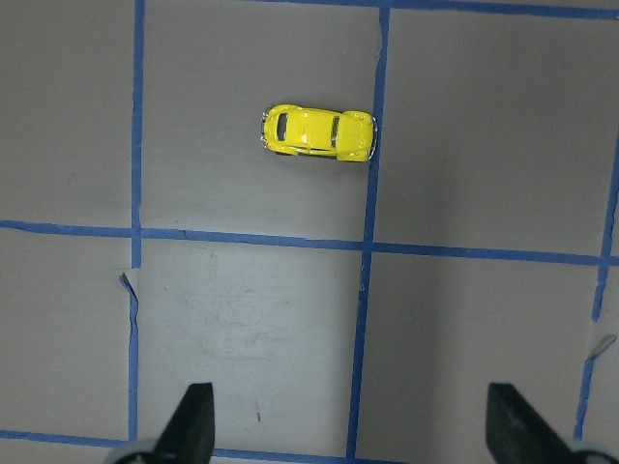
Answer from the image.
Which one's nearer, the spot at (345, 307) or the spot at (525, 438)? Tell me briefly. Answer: the spot at (525, 438)
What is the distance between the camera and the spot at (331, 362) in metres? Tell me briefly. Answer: 0.476 m.
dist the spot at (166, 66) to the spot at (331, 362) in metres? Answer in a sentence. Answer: I get 0.347 m.
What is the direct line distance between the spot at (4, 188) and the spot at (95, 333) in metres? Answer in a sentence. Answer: My estimate is 0.177 m.
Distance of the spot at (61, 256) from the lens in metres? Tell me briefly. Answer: Approximately 0.470 m.
